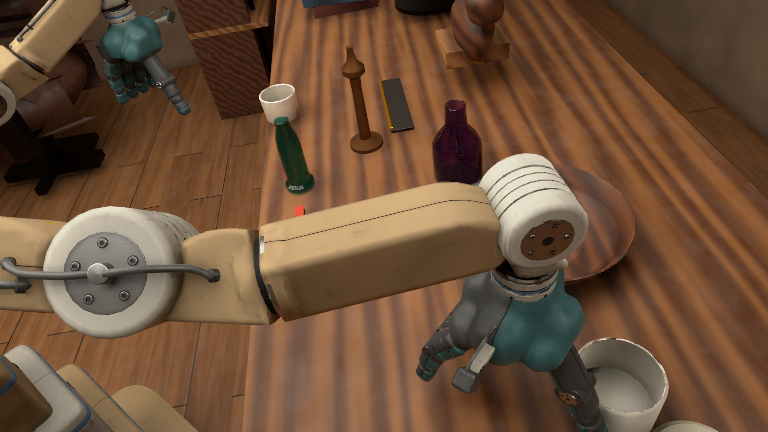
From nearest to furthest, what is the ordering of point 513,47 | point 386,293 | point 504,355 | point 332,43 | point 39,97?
point 386,293 < point 504,355 < point 513,47 < point 332,43 < point 39,97

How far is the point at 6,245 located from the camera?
15.33 inches

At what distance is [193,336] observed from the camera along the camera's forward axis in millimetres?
1785

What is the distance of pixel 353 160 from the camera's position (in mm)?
1065

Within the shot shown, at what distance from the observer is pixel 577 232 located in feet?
1.345

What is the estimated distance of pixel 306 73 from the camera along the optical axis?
1367 millimetres

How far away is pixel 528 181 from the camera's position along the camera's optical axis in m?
0.410

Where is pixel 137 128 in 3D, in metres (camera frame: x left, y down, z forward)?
(1.337, -0.475, 2.858)

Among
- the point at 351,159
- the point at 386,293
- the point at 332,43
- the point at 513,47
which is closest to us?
the point at 386,293

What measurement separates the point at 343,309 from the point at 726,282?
0.548 metres

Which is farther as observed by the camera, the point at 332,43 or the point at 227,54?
the point at 227,54

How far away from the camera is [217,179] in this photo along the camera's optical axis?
2.423 meters

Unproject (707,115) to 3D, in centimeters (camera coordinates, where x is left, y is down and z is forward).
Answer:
(-141.4, -43.9, 230.4)

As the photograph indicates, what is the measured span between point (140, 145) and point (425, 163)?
2180mm

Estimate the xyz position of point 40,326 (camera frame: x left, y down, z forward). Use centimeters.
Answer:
(124.2, 40.0, 190.6)

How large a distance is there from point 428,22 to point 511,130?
58.5 cm

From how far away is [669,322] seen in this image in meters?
0.709

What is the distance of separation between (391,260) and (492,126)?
75.1 cm

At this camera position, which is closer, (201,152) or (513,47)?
(513,47)

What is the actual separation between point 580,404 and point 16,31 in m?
3.013

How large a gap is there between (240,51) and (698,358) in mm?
2408

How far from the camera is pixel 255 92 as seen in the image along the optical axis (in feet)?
8.943

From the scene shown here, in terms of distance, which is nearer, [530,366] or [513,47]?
[530,366]
